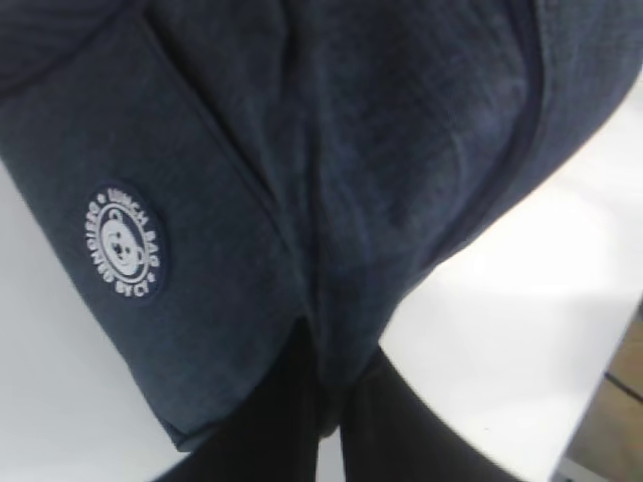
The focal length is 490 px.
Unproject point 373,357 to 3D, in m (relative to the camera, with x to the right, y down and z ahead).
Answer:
(0.010, 0.026, 0.096)

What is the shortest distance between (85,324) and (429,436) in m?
0.13

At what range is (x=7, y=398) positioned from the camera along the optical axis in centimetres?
15.1

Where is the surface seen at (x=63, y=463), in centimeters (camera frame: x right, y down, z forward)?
(-7.8, 7.2, 15.1)

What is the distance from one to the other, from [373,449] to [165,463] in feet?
0.38

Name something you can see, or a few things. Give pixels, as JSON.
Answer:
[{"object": "round white logo", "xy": [124, 241]}]

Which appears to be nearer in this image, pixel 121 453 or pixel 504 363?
pixel 121 453

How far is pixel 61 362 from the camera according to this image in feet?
0.52

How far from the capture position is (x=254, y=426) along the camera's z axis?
0.07 meters

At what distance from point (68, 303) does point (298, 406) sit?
11.4 centimetres

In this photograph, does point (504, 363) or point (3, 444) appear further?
point (504, 363)

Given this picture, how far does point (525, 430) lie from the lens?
0.27 metres

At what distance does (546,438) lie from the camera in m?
0.27

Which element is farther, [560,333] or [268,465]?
[560,333]

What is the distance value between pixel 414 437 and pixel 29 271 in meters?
0.14

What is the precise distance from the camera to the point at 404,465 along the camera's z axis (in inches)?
2.51

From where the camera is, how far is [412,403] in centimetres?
8.1

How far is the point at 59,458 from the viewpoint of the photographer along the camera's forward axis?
0.494ft
